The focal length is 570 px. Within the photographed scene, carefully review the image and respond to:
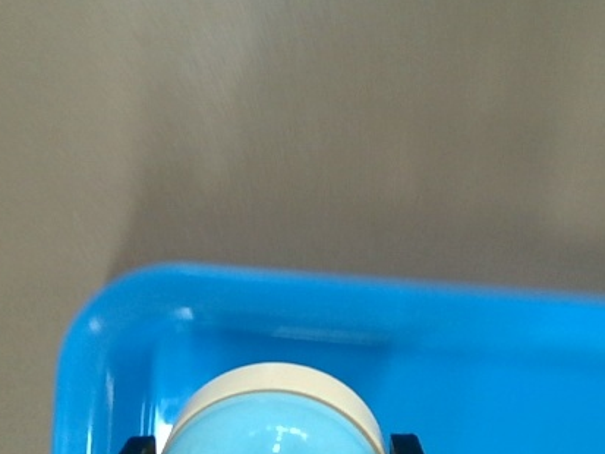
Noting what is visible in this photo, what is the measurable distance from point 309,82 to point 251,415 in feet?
0.391

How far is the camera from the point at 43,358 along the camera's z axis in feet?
0.661

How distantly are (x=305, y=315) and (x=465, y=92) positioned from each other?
0.327ft

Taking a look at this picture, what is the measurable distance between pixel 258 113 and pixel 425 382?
11.4 cm

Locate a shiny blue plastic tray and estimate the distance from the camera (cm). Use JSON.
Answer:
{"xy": [541, 337], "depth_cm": 17.8}

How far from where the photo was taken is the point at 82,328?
0.166 meters

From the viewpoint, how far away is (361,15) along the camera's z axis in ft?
0.660

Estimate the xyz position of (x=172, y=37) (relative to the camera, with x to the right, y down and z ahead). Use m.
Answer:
(-0.045, -0.065, 0.198)

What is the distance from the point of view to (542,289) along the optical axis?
0.690 ft

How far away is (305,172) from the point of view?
0.667 ft

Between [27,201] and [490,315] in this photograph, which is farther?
[27,201]

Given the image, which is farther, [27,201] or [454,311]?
[27,201]

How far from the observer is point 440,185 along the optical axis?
0.206 meters

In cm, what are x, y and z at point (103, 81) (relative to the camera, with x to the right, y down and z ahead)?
(-6.8, -5.0, 19.7)

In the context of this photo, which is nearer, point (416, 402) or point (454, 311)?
point (454, 311)

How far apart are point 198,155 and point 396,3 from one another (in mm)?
88

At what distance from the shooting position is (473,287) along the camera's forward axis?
20.9 cm

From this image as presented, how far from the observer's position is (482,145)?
20.6 centimetres
